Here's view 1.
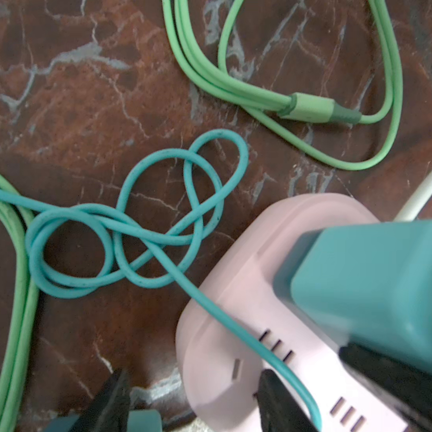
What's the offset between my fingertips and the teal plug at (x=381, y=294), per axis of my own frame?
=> 40 mm to the right, 53 mm up, 18 mm back
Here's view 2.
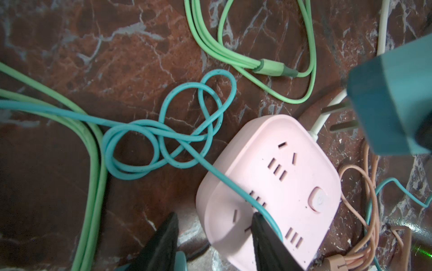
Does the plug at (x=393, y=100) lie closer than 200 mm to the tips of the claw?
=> yes
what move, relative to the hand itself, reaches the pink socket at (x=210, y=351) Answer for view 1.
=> 7 mm to the right, 12 mm up, 4 mm forward
